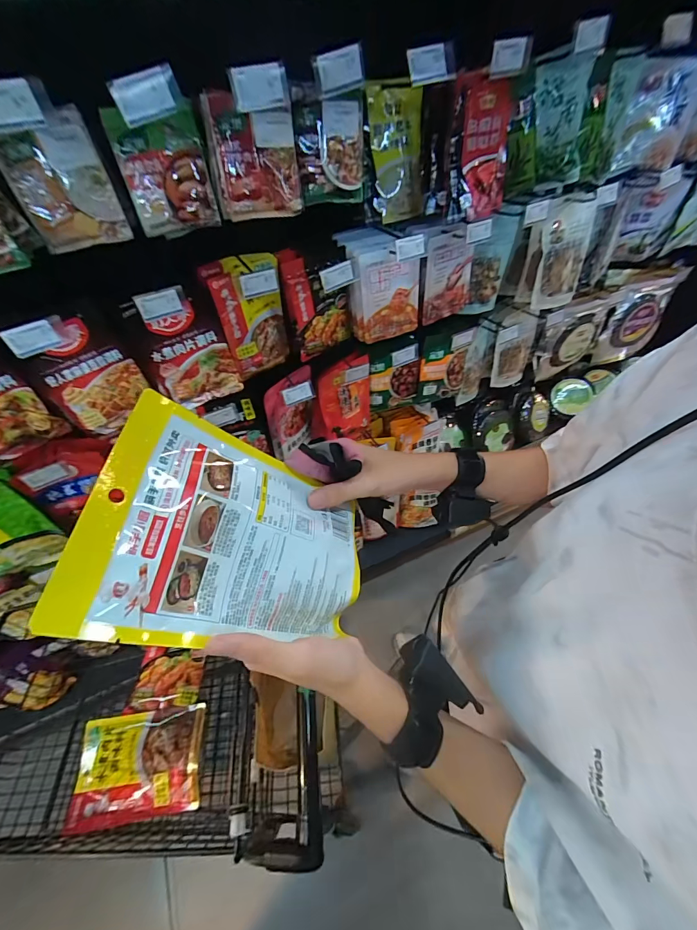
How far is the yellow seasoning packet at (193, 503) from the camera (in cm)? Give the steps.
Edge pixels: (41, 594), (359, 592)
Real size ~ 26.2 cm
Size in the image = sqrt((359 - 41)**2 + (594 - 592)**2) = 318 px
Focal length ~ 360 px
Distance from the camera = focal length * real size / size in the image = 360 * 26.2 / 318 = 29.7 cm
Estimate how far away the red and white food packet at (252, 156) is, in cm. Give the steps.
Edge pixels: (226, 91), (244, 221)
Real size ~ 21.4 cm
Size in the image = sqrt((244 - 226)**2 + (221 - 91)**2) = 131 px
Distance from the camera = focal length * real size / size in the image = 360 * 21.4 / 131 = 58.8 cm
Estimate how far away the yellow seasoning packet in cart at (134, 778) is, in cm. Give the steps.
Edge pixels: (72, 794), (200, 793)
Real size ~ 24.3 cm
Size in the image = sqrt((200 - 72)**2 + (794 - 793)**2) = 128 px
Distance from the camera = focal length * real size / size in the image = 360 * 24.3 / 128 = 68.3 cm
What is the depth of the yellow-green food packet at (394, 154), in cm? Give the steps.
Edge pixels: (393, 84), (393, 223)
Real size ~ 27.5 cm
Size in the image = 223 - 84 = 139 px
Distance from the camera = focal length * real size / size in the image = 360 * 27.5 / 139 = 71.2 cm
